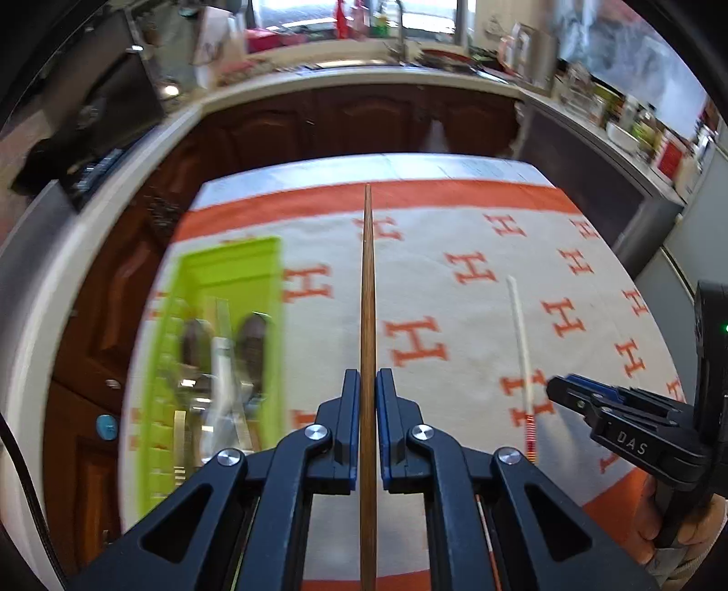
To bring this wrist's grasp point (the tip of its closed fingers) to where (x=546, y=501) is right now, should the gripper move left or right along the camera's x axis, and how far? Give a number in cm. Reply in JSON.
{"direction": "right", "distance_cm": 4.8}

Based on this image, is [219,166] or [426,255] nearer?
[426,255]

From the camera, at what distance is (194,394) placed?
190 millimetres

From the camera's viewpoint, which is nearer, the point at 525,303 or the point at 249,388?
the point at 249,388

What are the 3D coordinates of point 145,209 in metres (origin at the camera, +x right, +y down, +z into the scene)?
(-0.421, -0.192, 0.398)

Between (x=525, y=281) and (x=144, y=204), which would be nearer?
(x=525, y=281)

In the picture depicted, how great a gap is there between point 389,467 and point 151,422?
20.1 centimetres

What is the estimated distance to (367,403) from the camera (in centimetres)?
10.9

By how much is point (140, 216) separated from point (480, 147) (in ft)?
3.549

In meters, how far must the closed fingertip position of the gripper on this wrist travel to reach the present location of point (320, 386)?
0.098

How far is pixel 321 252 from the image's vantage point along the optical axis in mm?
302

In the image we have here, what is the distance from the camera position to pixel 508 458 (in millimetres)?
64

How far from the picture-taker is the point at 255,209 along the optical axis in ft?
1.171

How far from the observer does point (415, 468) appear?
0.070 meters

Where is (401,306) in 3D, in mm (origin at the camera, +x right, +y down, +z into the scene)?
(37, -2, 260)

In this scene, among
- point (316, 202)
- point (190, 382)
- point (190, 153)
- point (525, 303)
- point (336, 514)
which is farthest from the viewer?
point (190, 153)

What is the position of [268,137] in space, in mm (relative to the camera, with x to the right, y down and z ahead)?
(-297, -543, 731)

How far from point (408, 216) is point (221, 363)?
0.885 feet

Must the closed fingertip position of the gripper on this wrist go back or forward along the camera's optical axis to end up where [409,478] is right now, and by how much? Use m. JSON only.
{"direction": "back", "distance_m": 0.064}

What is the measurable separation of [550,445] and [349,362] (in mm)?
192

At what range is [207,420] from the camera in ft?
0.607

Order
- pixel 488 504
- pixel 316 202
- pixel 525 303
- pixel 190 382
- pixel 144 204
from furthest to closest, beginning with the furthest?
pixel 144 204
pixel 316 202
pixel 525 303
pixel 190 382
pixel 488 504

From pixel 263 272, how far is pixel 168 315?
0.358 feet

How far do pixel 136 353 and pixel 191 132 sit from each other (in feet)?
2.199

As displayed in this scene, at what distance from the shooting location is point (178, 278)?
23.8 cm

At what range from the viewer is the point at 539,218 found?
34.6cm

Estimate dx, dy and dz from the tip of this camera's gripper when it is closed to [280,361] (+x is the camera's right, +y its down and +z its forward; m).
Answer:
(-0.068, 0.010, 0.094)
